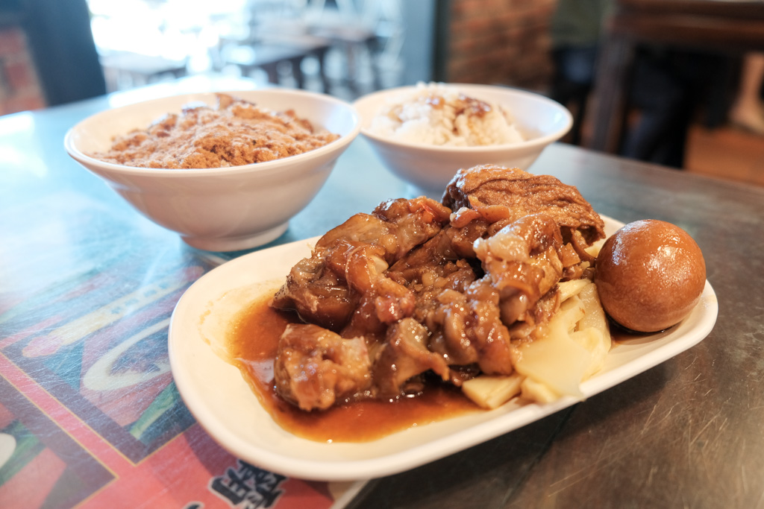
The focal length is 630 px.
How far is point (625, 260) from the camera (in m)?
0.237
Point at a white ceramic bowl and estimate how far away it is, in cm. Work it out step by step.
Position in the image: (220, 189)
Edges: (73, 157), (332, 166)
Size in the image = sqrt((332 - 73)**2 + (166 - 157)**2) = 259 px
Physical size ~ 12.0 cm
Depth = focal length * physical size / size in the image = 630 * 12.0 / 259 = 29.2 cm
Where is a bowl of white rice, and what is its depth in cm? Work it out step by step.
Position in the image: (457, 130)
Edges: (361, 133), (571, 124)
Size in the image = sqrt((571 - 361)**2 + (133 - 124)**2) = 210 px
Physical size ~ 12.0 cm
Depth = focal length * physical size / size in the image = 630 * 12.0 / 210 = 36.0 cm
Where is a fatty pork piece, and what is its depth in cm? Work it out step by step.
Position in the image: (361, 267)
Edges: (301, 317), (438, 203)
Size in the image = sqrt((438 - 301)**2 + (317 - 203)**2) = 178 px
Physical size ~ 6.8 cm
Depth = focal length * physical size / size in the image = 630 * 6.8 / 178 = 24.1 cm
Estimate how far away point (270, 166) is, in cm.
26.5
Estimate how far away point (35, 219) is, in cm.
36.7
